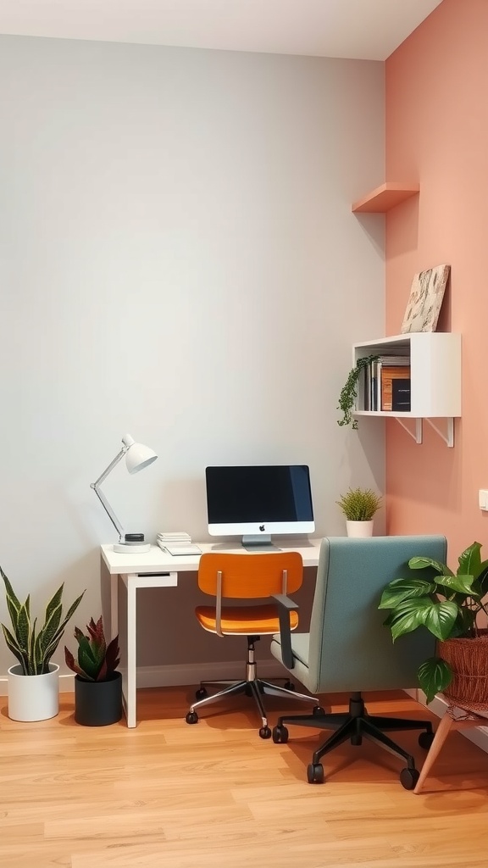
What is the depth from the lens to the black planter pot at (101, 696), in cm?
383.2
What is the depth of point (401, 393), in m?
4.102
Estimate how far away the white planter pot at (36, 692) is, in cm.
389.5
